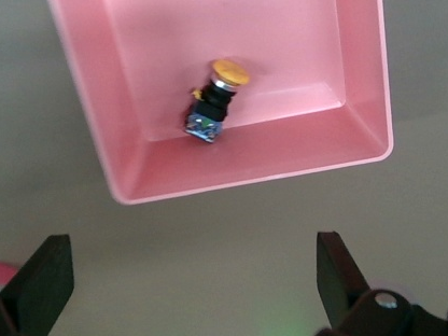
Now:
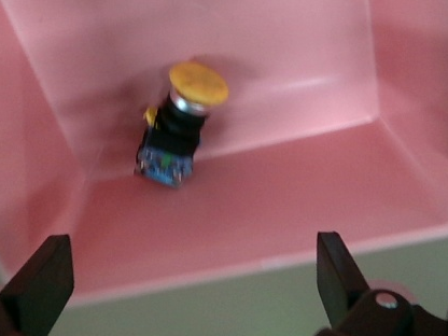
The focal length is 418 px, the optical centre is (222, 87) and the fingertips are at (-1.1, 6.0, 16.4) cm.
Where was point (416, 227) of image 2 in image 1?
[361, 159]
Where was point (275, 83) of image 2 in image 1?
[279, 79]
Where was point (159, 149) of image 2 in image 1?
[202, 115]
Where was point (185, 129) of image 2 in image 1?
[220, 101]
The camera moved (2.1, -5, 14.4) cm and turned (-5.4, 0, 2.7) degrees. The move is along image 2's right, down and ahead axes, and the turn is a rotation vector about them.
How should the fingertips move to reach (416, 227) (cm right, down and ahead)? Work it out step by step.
In image 1: (361, 159)
Lens distortion: small
With the camera's turn undone = (361, 159) rotated by (5.4, 0, -2.7) degrees = (362, 112)
Shift in y = 112 − 227 = -115 px
Pixels from centre = 112 − 87 = 25 px
Depth = (focal length × move down − pixels from centre × move ahead) ÷ shift = (418 × (-5) − 25 × 14.4) ÷ (-115) = (-2090 − 360) ÷ (-115) = -2450 ÷ (-115) = 21.3 cm
Right of the camera = (x − centre x) × depth ÷ focal length = (416 − 222) × 21.3 ÷ 418 = 9.9 cm
Down from the camera = (y − centre y) × depth ÷ focal length = (227 − 87) × 21.3 ÷ 418 = 7.1 cm
From the fingertips = (right, down, depth) − fingertips = (9.9, 7.1, 21.3) − (-1.1, 6.0, 16.4) = (11.0, 1.1, 4.9) cm
Is that point where the fingertips would close? no
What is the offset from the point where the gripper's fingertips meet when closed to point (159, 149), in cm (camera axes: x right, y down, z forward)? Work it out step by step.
In image 1: (202, 115)
Lens distortion: small
With the camera's turn undone = (202, 115) rotated by (5.4, 0, -2.7) degrees = (202, 76)
Shift in y = 76 − 149 = -73 px
Pixels from centre = 76 − 87 = -11 px
Depth = (focal length × move down − pixels from centre × move ahead) ÷ shift = (418 × (-5) − (-11) × 14.4) ÷ (-73) = (-2090 − (-158.4)) ÷ (-73) = -1931.6 ÷ (-73) = 26.5 cm
Right of the camera = (x − centre x) × depth ÷ focal length = (159 − 222) × 26.5 ÷ 418 = -4.0 cm
Down from the camera = (y − centre y) × depth ÷ focal length = (149 − 87) × 26.5 ÷ 418 = 3.9 cm
From the fingertips = (right, down, depth) − fingertips = (-4.0, 3.9, 26.5) − (-1.1, 6.0, 16.4) = (-2.9, -2.1, 10.1) cm
Is that point where the fingertips would close? no
